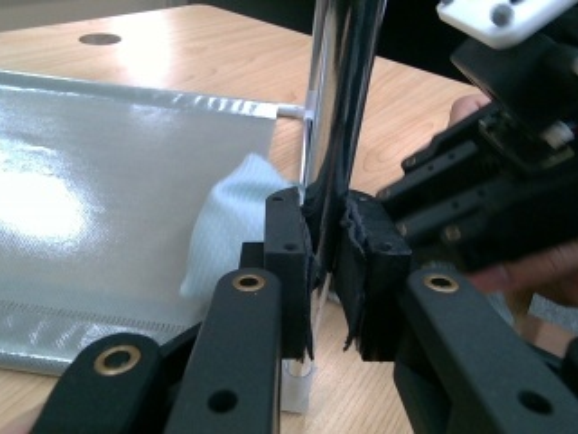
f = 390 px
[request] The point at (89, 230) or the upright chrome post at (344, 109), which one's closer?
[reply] The upright chrome post at (344, 109).
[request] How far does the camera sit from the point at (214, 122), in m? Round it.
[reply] 0.34 meters.
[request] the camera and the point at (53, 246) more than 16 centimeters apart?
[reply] Yes.
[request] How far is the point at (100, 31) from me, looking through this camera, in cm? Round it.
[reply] 50 centimeters.
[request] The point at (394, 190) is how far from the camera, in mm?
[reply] 180 millimeters.
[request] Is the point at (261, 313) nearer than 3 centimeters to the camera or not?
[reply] No.
